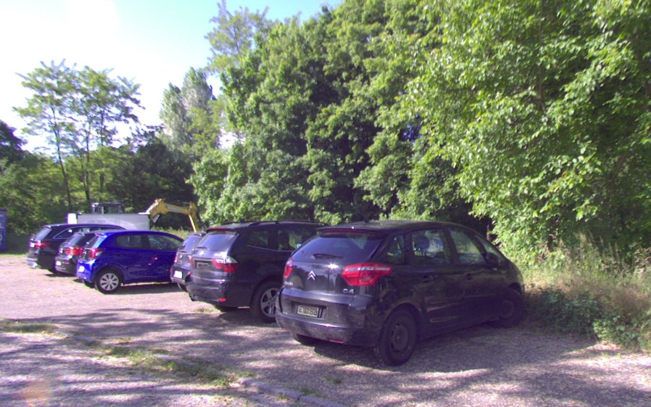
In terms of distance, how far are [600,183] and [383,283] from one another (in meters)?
9.37

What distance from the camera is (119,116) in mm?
47622

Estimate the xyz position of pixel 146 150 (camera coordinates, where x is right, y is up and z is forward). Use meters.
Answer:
(-17.53, 5.02, 50.92)

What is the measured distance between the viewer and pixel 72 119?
4519 centimetres

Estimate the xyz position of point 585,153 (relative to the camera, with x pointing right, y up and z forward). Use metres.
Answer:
(6.05, 1.13, 11.17)

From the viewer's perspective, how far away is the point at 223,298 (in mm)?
7904

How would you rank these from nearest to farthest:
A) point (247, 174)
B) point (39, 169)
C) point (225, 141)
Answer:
1. point (247, 174)
2. point (225, 141)
3. point (39, 169)

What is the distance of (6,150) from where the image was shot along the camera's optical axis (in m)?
65.2

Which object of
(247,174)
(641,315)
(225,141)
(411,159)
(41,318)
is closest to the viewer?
(641,315)

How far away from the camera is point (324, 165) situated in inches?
1273

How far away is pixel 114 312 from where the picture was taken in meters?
9.50

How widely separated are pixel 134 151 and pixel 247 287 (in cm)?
4527

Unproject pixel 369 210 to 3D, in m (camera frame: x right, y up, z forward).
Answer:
(2.57, -0.43, 28.22)

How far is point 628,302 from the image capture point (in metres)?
6.98

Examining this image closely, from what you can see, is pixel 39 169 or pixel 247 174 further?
pixel 39 169

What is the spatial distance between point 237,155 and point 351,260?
1049 inches

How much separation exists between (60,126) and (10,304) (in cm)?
3891

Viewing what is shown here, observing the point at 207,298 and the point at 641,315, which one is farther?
the point at 207,298

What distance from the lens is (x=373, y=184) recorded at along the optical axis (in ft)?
79.7

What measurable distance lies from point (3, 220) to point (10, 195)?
89.0 ft

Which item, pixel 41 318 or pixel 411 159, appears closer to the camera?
pixel 41 318

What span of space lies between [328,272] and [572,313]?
12.8ft

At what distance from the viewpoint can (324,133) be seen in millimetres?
27020
